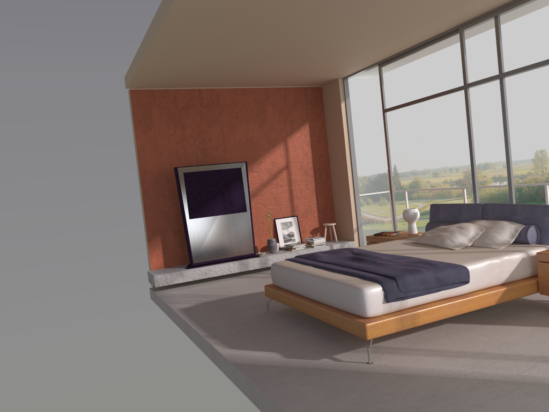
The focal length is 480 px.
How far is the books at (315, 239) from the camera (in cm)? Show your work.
Endpoints: (304, 240), (324, 238)
True size ≈ 35.3 cm
Apparent size = √((324 - 304)² + (240 - 238)²) = 20 px
Depth = focal length × true size / apparent size = 480 × 35.3 / 20 = 847.2 cm
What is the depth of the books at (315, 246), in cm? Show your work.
Endpoints: (305, 246), (325, 245)
True size ≈ 35.7 cm
Apparent size = √((325 - 305)² + (246 - 245)²) = 20 px
Depth = focal length × true size / apparent size = 480 × 35.7 / 20 = 856.8 cm
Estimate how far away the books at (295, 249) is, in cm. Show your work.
Endpoints: (284, 250), (305, 248)
True size ≈ 36.6 cm
Apparent size = √((305 - 284)² + (250 - 248)²) = 21 px
Depth = focal length × true size / apparent size = 480 × 36.6 / 21 = 836.6 cm
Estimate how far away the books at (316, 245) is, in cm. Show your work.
Endpoints: (305, 245), (325, 245)
True size ≈ 35.0 cm
Apparent size = 325 - 305 = 20 px
Depth = focal length × true size / apparent size = 480 × 35.0 / 20 = 840.0 cm
